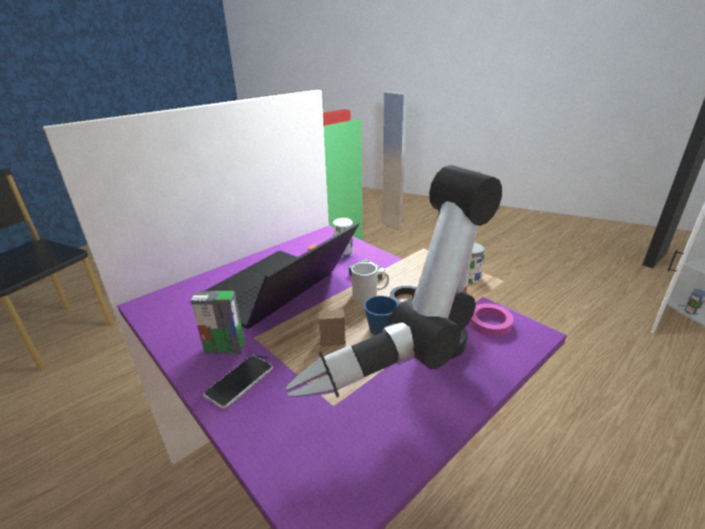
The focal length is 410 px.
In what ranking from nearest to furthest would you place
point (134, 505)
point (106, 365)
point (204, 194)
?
point (204, 194)
point (134, 505)
point (106, 365)

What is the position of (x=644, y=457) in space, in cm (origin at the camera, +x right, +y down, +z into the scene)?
(108.8, 71.9, 153.2)

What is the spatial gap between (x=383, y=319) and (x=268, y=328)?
0.308 metres

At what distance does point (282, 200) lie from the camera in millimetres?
1463

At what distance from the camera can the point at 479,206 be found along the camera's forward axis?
0.801 metres

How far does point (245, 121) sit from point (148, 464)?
1307 millimetres

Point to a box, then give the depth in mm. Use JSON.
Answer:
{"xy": [218, 322], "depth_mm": 947}

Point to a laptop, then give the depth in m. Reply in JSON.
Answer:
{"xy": [282, 278], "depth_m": 0.997}

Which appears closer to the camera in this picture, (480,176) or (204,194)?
(480,176)

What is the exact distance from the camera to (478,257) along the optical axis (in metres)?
1.198

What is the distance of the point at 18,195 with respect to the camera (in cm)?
210.6

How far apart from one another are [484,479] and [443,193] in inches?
45.41

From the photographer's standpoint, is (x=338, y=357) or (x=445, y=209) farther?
(x=445, y=209)

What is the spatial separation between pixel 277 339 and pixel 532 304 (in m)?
1.831

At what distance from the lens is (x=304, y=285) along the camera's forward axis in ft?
3.906

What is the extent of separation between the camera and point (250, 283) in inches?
49.21

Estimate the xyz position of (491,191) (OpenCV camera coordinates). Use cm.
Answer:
(27.2, -14.3, 80.5)

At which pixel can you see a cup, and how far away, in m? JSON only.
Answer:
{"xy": [379, 308], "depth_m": 1.074}

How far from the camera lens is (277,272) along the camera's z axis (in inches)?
37.05

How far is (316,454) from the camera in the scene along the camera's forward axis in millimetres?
754
